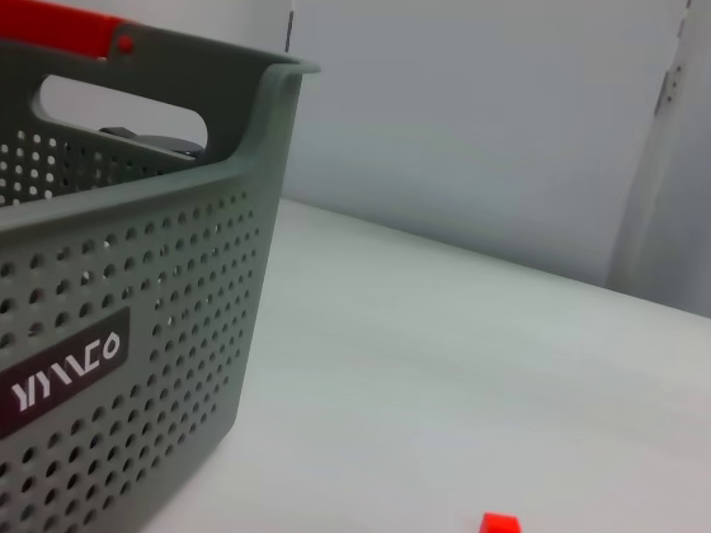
estimated depth of the surface at (573,471)	17.4in
farther of the surface at (693,410) and the surface at (474,65)	the surface at (474,65)
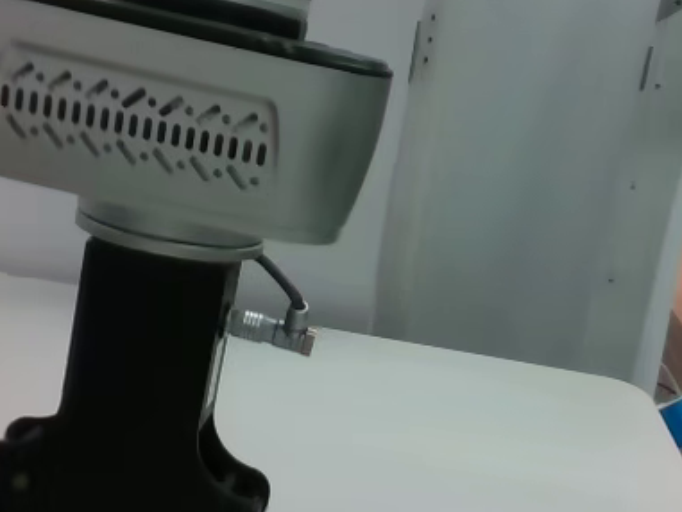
estimated depth of the surface at (138,77)	8.5in
farther of the surface at (367,375) and the surface at (414,246)	the surface at (414,246)
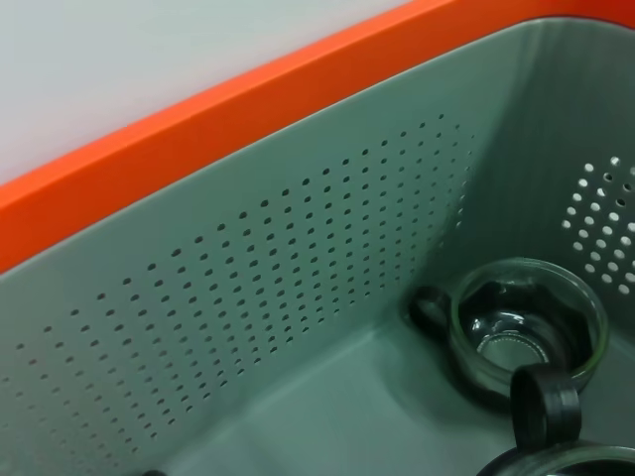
estimated depth of the surface at (453,230)	13.2in
farther of the surface at (29,81) and the surface at (251,234)	the surface at (251,234)
